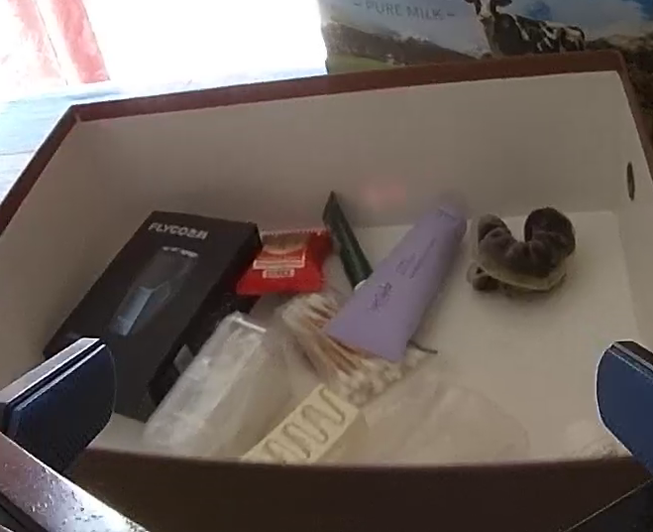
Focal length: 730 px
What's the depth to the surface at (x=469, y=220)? 46.7 cm
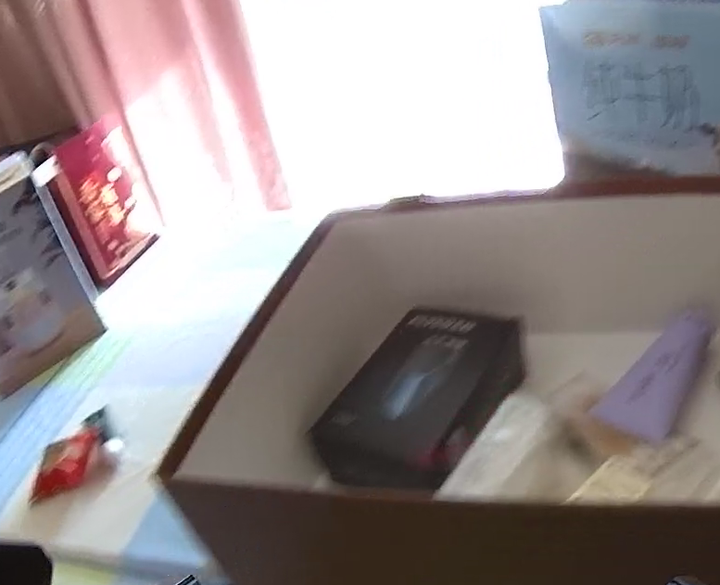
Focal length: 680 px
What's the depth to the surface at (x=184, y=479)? 27.0 cm
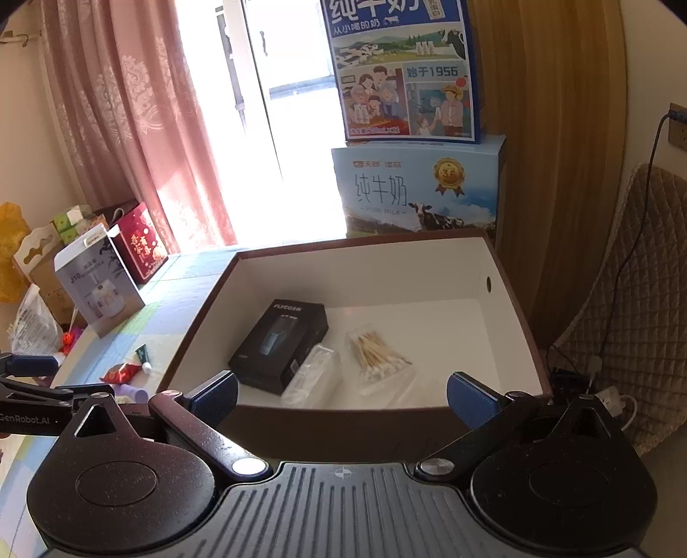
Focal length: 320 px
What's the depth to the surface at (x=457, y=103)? 37.3 cm
